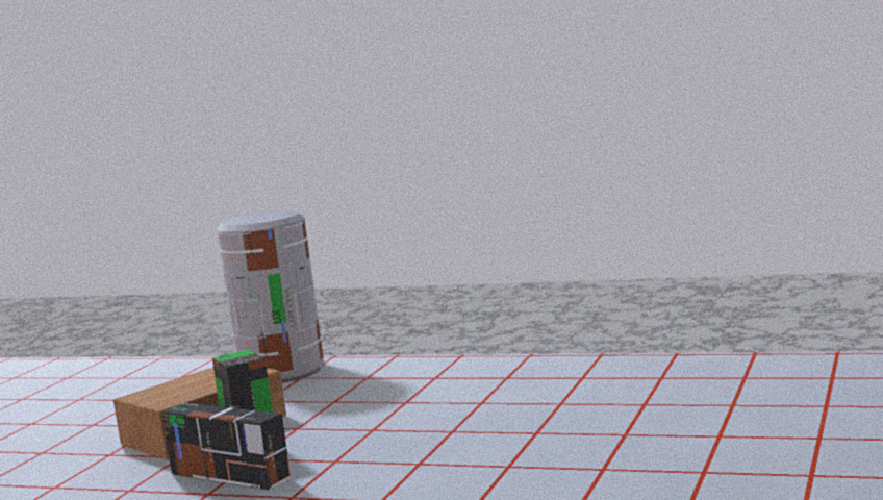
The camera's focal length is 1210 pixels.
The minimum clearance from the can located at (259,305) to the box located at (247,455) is 15.8 cm.
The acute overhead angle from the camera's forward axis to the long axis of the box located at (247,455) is 55°.
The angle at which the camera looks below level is 10°.
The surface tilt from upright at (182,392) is 90°.
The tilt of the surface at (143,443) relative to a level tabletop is 90°.
